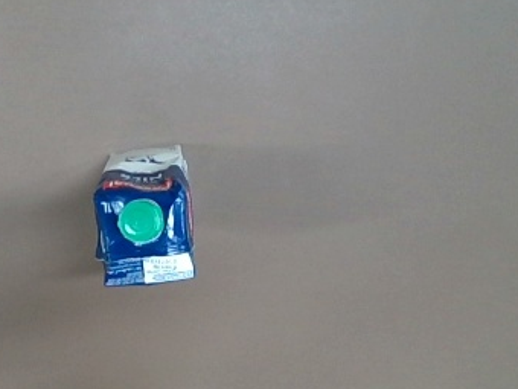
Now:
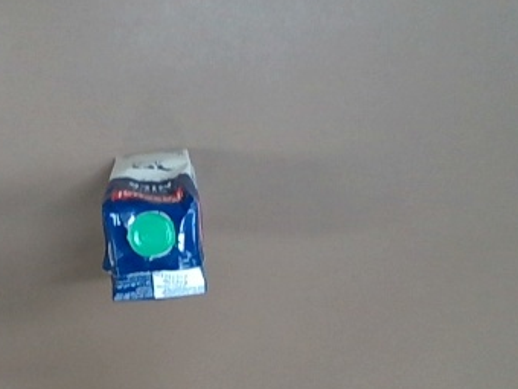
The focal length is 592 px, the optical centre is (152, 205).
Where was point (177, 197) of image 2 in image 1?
[166, 186]
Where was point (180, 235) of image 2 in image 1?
[169, 222]
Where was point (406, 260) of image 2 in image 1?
[397, 252]
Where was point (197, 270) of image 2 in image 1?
[186, 256]
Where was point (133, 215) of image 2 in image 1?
[123, 203]
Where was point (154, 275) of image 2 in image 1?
[144, 261]
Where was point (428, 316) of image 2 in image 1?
[421, 308]
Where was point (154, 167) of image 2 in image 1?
[146, 160]
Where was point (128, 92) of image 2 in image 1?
[122, 90]
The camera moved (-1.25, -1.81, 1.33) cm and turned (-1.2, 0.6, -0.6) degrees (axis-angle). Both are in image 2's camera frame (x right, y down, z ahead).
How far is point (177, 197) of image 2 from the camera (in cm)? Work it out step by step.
In image 1: (166, 186)
Lens distortion: small
With the camera's turn undone = (166, 186) rotated by (1.2, -0.6, 0.6) degrees = (160, 174)
Parallax in y = 174 − 197 = -23 px
Pixels from centre = 174 − 205 = -31 px
Depth = (focal length × move down − pixels from centre × move ahead) / parallax = (592 × (-1.81) − (-31) × 1.33) / (-23) = (-1071.52 − (-41.23)) / (-23) = -1030.29 / (-23) = 44.8 cm
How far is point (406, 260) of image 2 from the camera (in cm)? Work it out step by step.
In image 1: (397, 252)
Lens distortion: small
With the camera's turn undone = (397, 252) rotated by (1.2, -0.6, 0.6) degrees = (389, 242)
Parallax in y = 242 − 260 = -18 px
Pixels from centre = 242 − 205 = 37 px
Depth = (focal length × move down − pixels from centre × move ahead) / parallax = (592 × (-1.81) − 37 × 1.33) / (-18) = (-1071.52 − 49.21) / (-18) = -1120.73 / (-18) = 62.3 cm
